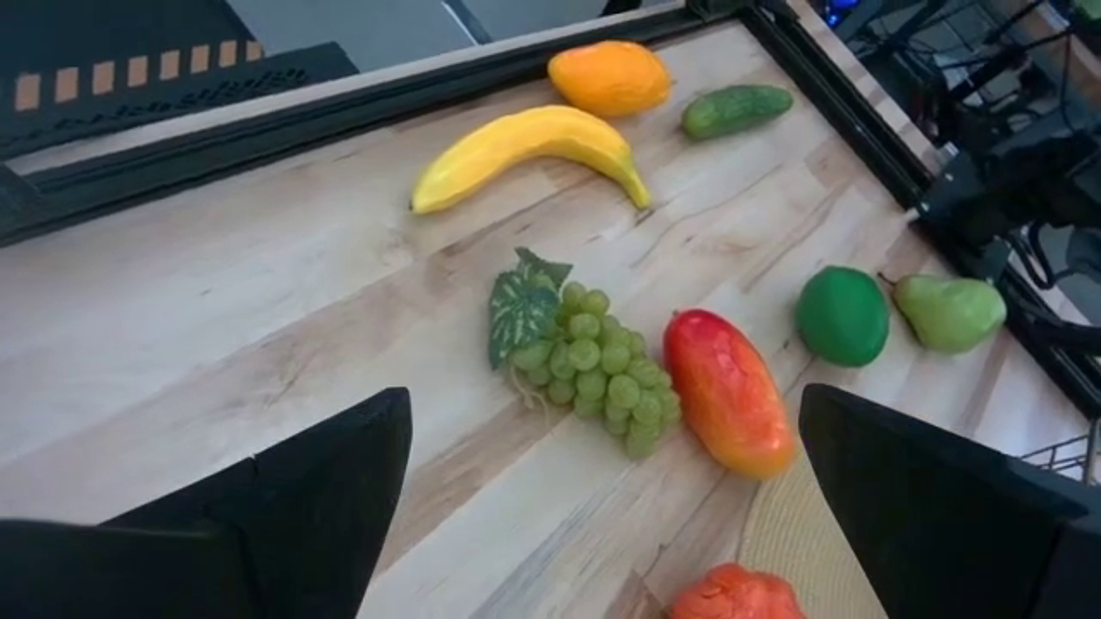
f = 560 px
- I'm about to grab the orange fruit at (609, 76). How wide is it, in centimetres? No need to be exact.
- 6 cm.
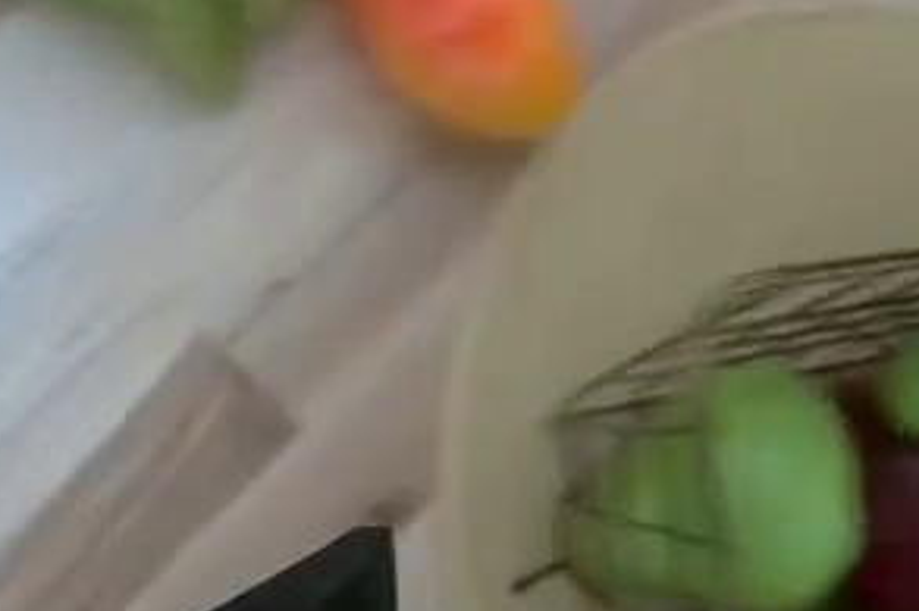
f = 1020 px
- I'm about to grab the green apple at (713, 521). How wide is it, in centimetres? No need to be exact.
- 8 cm.
